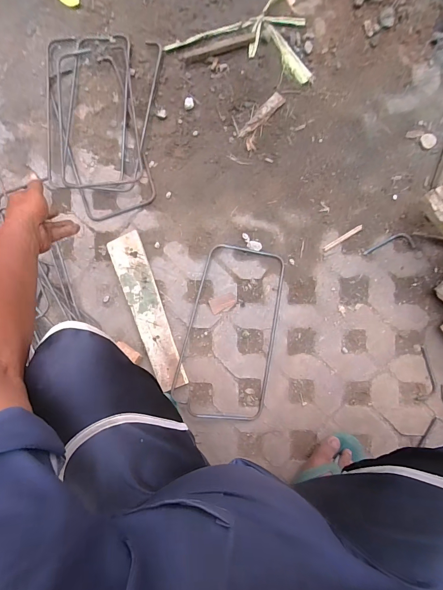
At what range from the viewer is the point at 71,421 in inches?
12.42

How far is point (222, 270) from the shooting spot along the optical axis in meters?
0.720

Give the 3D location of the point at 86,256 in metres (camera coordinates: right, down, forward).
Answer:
(-0.309, -0.076, 0.736)

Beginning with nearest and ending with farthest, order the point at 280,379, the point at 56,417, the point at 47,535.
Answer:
1. the point at 47,535
2. the point at 56,417
3. the point at 280,379

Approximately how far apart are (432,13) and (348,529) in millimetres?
961

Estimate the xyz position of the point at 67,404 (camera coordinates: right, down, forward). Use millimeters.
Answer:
(-164, 119, 317)

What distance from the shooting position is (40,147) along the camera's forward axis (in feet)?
2.561

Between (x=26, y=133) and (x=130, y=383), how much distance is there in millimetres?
716

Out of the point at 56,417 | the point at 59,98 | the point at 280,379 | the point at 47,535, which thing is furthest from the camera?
the point at 59,98

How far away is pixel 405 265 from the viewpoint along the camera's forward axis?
2.349 ft

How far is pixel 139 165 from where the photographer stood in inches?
30.19

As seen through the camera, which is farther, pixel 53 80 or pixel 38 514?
pixel 53 80

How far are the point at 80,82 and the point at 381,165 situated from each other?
2.235ft

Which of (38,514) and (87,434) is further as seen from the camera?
(87,434)

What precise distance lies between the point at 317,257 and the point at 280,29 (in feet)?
1.628

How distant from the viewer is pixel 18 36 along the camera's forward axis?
82.4 centimetres

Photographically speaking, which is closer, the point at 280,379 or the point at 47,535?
the point at 47,535

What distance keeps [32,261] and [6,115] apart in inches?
22.03

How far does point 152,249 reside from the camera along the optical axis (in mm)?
732

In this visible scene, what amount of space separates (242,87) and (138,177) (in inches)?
11.67

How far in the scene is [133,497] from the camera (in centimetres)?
33.5

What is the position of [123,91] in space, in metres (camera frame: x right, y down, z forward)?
(-0.223, -0.431, 0.790)

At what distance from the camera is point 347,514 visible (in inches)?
13.49
